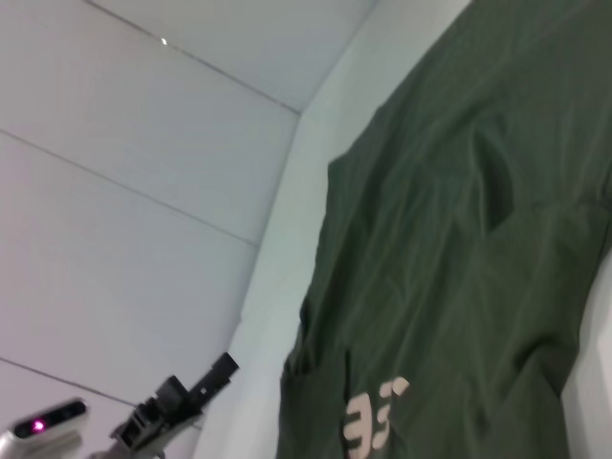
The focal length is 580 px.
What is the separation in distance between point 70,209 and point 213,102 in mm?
411

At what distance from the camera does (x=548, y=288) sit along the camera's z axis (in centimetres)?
32.9

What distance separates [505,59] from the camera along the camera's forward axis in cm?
52.6

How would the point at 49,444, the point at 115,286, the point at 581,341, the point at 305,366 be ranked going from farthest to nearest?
the point at 115,286 → the point at 305,366 → the point at 49,444 → the point at 581,341

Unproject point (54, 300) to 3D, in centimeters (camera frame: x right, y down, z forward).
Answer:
(-43.4, 11.5, 98.6)

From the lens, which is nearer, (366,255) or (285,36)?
(366,255)

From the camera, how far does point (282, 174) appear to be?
4.325 ft

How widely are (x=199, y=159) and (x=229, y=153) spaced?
7.2 cm

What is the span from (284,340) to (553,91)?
481 millimetres

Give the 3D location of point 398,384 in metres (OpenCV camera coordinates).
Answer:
(0.066, 0.117, 0.446)

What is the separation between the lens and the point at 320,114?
3.943ft

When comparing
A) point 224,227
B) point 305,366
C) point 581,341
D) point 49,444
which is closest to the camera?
point 581,341

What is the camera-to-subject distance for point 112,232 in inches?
42.64

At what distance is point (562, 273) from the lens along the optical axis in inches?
12.80

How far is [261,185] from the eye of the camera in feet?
4.205

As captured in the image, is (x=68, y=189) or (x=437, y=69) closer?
(x=437, y=69)

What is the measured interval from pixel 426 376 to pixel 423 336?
1.45 inches

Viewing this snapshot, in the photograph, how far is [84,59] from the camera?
1197mm

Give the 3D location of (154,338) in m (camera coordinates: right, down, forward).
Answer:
(-0.280, 0.190, 1.038)

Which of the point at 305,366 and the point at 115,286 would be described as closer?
the point at 305,366

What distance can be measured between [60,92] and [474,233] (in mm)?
979

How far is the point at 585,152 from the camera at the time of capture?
0.364m

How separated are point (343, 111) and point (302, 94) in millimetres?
345
